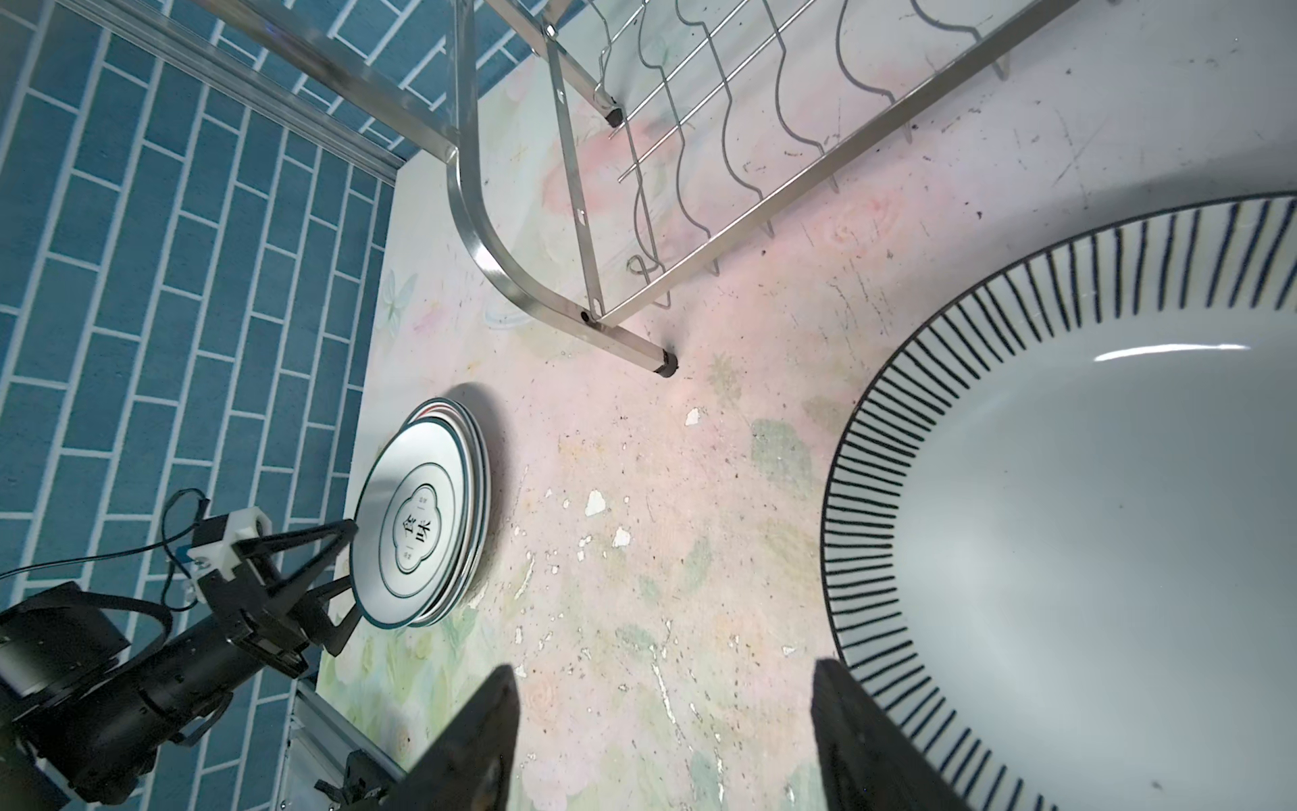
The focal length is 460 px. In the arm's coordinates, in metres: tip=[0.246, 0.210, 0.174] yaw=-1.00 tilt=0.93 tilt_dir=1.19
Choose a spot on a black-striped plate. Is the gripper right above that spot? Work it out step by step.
Black-striped plate: pixel (1052, 526)
Spot straight below the gripper: (827, 620)
Gap right in the picture: about 0.073 m
Gap up in the picture: about 0.033 m
Picture right, in the arm's axes = (cos(yaw), sin(yaw)) = (cos(-1.00), sin(-1.00)) = (0.540, -0.841)
Picture up, in the arm's axes = (-sin(yaw), cos(yaw)) = (0.841, 0.540)
Move = gap right * picture right + gap up * picture up = 0.073 * (0.540, -0.841) + 0.033 * (0.841, 0.540) = (0.067, -0.044) m
Target = tip + move = (0.246, 0.210) + (0.067, -0.044) = (0.313, 0.166) m
Length of the move = sqrt(0.067^2 + (-0.044)^2) = 0.080 m
Lined up (within 0.02 m)? 0.080 >= 0.02, so no
